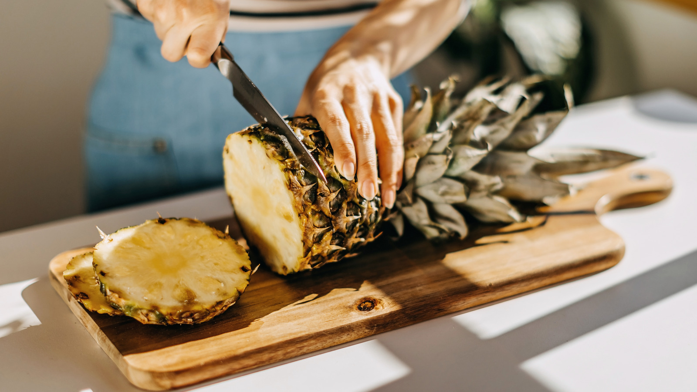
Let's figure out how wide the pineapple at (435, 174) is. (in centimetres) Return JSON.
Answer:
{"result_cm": 11.8}
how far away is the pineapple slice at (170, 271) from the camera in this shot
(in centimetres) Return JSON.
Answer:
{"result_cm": 49.7}
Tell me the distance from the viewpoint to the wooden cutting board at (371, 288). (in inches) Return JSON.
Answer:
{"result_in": 21.5}
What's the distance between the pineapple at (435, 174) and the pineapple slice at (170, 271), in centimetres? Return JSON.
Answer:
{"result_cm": 20.8}
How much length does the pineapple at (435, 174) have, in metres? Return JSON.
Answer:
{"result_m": 0.312}
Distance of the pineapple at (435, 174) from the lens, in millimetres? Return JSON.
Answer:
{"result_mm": 567}
